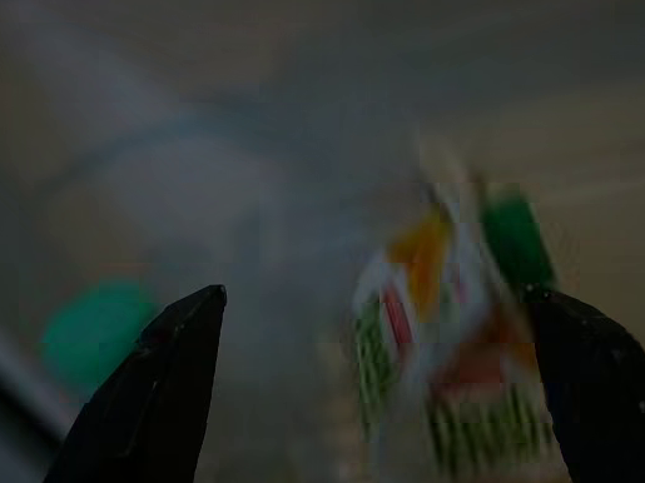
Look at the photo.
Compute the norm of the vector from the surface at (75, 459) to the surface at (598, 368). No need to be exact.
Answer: about 3 in
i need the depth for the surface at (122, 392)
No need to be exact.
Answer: about 3 in
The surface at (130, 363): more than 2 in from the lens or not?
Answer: yes
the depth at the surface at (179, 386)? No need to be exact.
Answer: about 3 in
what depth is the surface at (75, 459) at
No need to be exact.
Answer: about 3 in
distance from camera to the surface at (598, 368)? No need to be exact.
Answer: about 3 in
